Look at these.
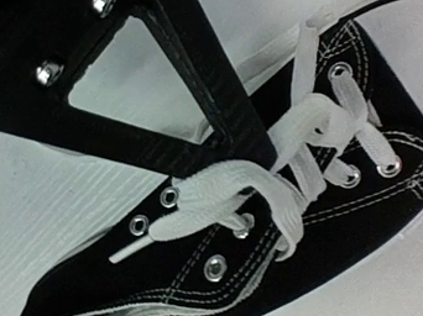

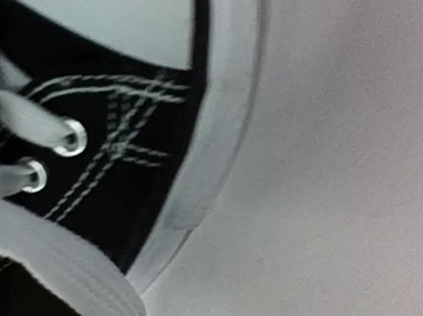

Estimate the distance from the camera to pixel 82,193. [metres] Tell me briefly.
Pixel 82,193 lies at roughly 0.095m from the camera.

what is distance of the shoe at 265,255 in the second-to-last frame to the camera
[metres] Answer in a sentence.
The shoe at 265,255 in the second-to-last frame sits 0.139m from the camera.

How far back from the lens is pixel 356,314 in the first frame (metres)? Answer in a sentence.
Looking through the camera, pixel 356,314 in the first frame is about 0.187m away.

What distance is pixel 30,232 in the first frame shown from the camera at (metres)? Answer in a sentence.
From the lens, pixel 30,232 in the first frame shown is about 0.222m away.

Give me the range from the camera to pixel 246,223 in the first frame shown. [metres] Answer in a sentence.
Along the camera's viewing axis, pixel 246,223 in the first frame shown is 0.147m out.

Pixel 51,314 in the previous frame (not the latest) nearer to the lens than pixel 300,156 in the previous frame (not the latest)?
no

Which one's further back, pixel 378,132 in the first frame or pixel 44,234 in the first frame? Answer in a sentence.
Looking at pixel 378,132 in the first frame and pixel 44,234 in the first frame, the one further back is pixel 44,234 in the first frame.

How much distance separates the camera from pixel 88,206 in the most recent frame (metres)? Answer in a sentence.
Along the camera's viewing axis, pixel 88,206 in the most recent frame is 0.096m out.

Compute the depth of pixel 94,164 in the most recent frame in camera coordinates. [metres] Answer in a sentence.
The depth of pixel 94,164 in the most recent frame is 0.094m.

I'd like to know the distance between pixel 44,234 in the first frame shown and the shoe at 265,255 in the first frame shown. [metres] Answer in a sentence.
Going straight from pixel 44,234 in the first frame shown to the shoe at 265,255 in the first frame shown covers 0.136m.

